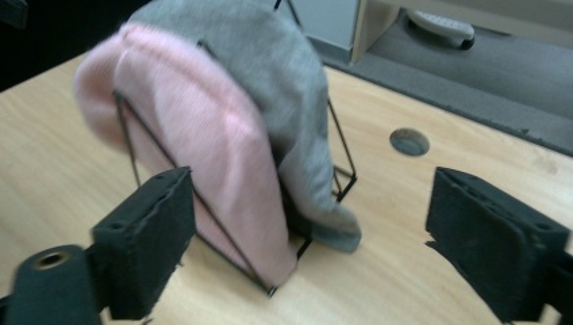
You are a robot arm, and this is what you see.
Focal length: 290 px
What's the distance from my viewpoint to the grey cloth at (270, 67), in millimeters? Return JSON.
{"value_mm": 198}
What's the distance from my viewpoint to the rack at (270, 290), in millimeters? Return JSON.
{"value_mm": 258}
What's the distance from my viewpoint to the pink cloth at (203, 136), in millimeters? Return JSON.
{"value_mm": 165}
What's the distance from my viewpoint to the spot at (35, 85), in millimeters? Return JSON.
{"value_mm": 458}
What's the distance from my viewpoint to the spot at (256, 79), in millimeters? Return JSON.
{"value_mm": 205}
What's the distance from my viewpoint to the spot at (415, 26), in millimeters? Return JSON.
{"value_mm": 1735}
